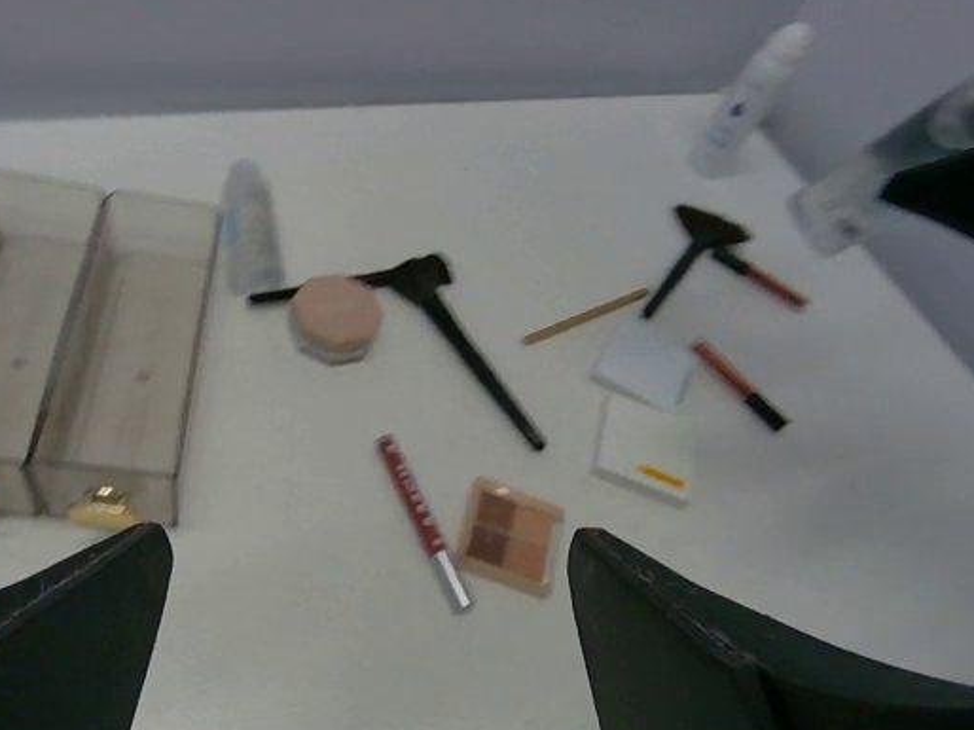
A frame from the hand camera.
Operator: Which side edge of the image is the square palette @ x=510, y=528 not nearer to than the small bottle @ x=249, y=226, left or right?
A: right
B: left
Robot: B
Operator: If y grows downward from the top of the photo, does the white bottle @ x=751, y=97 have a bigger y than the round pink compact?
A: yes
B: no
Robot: B
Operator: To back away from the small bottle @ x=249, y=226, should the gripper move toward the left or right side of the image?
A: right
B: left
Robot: A
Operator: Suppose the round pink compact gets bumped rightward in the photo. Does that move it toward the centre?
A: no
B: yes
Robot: B
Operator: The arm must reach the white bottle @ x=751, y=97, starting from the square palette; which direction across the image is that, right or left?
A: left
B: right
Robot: B
